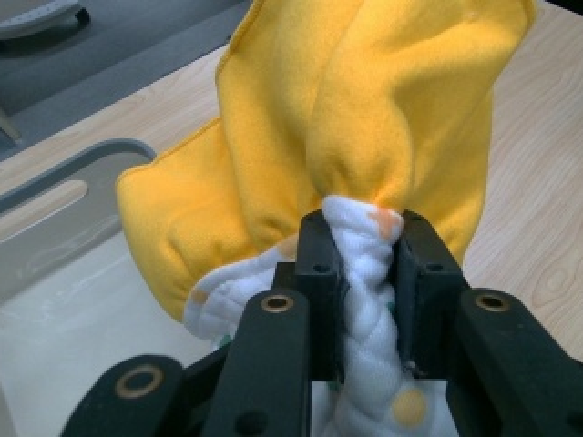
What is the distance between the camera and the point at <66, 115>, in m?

It's roughly 1.375 m from the lens.

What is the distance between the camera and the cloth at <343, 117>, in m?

It's roughly 0.086 m from the lens.

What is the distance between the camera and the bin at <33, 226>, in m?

It's roughly 0.322 m from the lens.

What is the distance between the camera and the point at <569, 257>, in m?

It's roughly 0.313 m from the lens.

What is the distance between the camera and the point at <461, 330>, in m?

It's roughly 0.069 m from the lens.

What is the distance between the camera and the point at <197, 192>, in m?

It's roughly 0.157 m from the lens.

